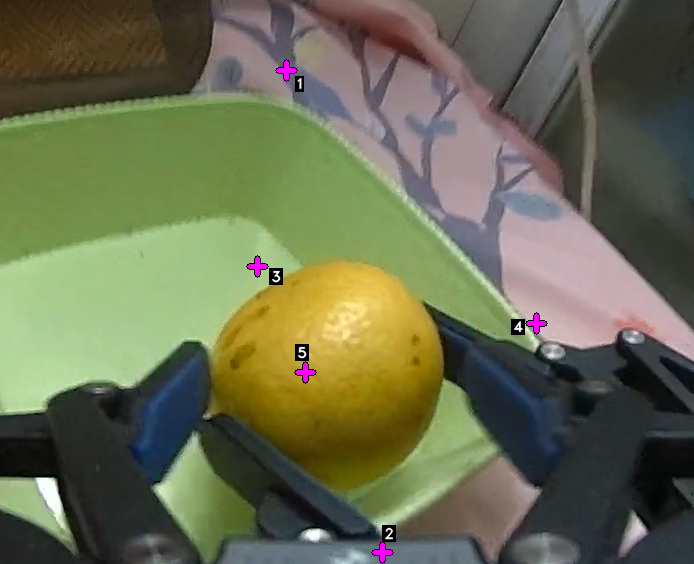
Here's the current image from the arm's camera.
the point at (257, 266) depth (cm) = 27.2
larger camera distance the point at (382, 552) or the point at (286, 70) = point at (286, 70)
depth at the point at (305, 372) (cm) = 14.5
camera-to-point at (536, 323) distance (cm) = 30.4
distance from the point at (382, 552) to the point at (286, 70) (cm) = 34.6
